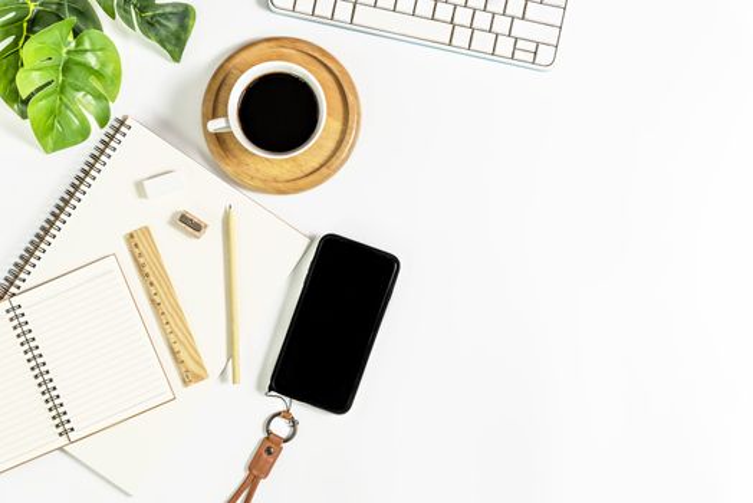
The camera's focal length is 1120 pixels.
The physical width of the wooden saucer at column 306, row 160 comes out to 14 cm.
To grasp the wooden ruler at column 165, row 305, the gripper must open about 2 cm.
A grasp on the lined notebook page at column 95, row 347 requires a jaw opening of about 10 cm.
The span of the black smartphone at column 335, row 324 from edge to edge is 8 cm.
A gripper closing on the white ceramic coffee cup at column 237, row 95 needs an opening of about 8 cm.
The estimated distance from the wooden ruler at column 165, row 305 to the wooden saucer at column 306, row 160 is 19 cm.
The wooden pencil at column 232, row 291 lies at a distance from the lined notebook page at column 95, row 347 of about 13 cm.
